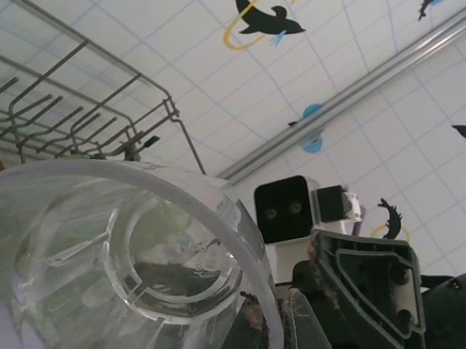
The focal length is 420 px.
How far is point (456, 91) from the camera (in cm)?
81.1
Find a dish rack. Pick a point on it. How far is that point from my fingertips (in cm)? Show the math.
Where the fingertips would meet: at (275, 316), depth ≈ 9.6 cm
Dish rack: at (29, 104), depth ≈ 51.7 cm
Ahead = object depth - fingertip depth = 51.7 - 9.6 = 42.1 cm
Right of the fingertips ≈ -30.0 cm
Down from the fingertips ≈ -11.8 cm
Straight-line distance = √(ahead² + right² + down²) = √(42.1² + (-30.0)² + (-11.8)²) = 53.0 cm
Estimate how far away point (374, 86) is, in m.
0.850
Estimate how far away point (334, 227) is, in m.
0.273
